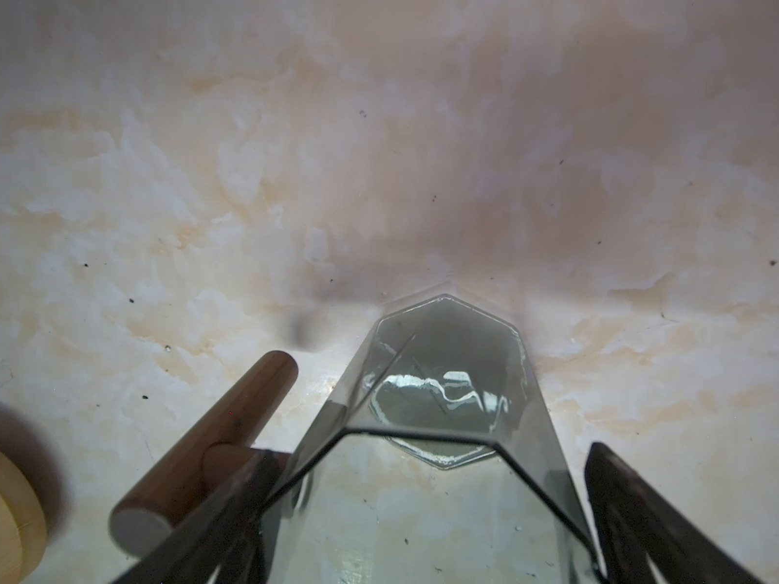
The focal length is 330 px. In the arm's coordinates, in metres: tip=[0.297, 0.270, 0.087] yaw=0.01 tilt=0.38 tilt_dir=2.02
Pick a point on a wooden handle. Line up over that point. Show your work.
Wooden handle: at (168, 491)
Where the gripper would land: (454, 363)
Gap right in the image ≈ -0.073 m
Gap up in the image ≈ -0.007 m
Image right, in the arm's axes = (cos(yaw), sin(yaw)) = (cos(0.01), sin(0.01)) = (1.000, 0.010)
Image up, in the arm's axes = (-sin(yaw), cos(yaw)) = (-0.010, 1.000)
Move = gap right × image right + gap up × image up = -0.073 × (1.000, 0.010) + (-0.007) × (-0.010, 1.000) = (-0.073, -0.008) m
Target = tip + move = (0.297, 0.270) + (-0.073, -0.008) = (0.224, 0.262) m
Length of the move = √((-0.073)² + (-0.008)²) = 0.073 m
Lined up already (within 0.02 m)? 0.073 ≥ 0.02, so no
